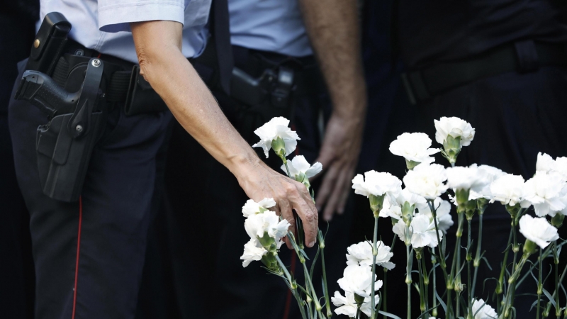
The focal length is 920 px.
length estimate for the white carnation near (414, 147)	7 centimeters.
